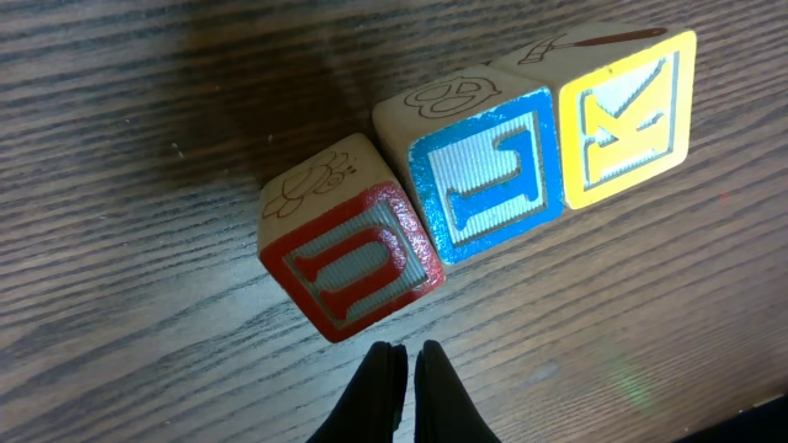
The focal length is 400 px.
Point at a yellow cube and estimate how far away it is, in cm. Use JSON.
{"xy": [617, 68], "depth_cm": 7.4}
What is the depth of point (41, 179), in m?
0.08
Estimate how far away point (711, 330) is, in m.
0.18
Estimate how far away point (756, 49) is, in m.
0.12
